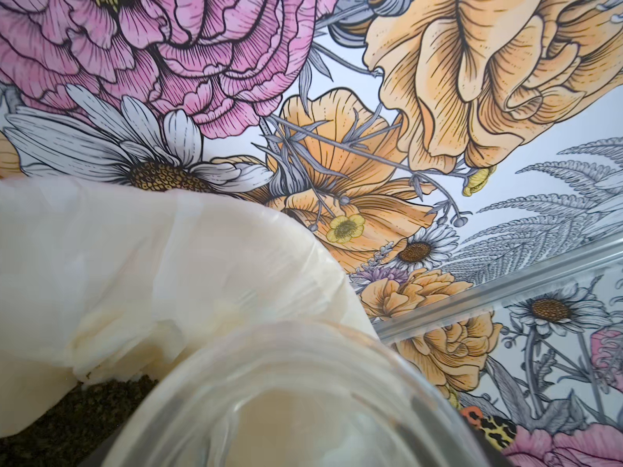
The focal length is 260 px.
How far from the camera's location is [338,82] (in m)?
0.270

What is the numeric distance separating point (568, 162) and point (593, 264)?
0.764ft

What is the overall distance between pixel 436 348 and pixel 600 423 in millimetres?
238

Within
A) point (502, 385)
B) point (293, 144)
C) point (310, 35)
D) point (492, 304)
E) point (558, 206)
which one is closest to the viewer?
point (310, 35)

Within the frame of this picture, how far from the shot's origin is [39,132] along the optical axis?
0.890ft

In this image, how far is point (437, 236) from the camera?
1.469 feet

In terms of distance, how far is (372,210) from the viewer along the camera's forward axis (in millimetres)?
398

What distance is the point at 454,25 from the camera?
0.815 ft

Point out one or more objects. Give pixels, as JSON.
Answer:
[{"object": "tipped jar", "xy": [291, 403]}]

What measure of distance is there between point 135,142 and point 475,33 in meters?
0.358

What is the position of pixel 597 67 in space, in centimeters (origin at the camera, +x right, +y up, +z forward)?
(28.1, 15.3, 28.7)

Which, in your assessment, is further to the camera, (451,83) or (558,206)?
(558,206)

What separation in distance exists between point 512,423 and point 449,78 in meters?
0.519

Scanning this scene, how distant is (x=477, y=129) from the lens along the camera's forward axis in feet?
1.052

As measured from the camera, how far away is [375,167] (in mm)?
344

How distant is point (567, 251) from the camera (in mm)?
497

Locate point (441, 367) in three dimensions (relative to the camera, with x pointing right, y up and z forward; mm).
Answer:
(272, -264, 561)

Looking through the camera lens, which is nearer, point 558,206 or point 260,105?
point 260,105
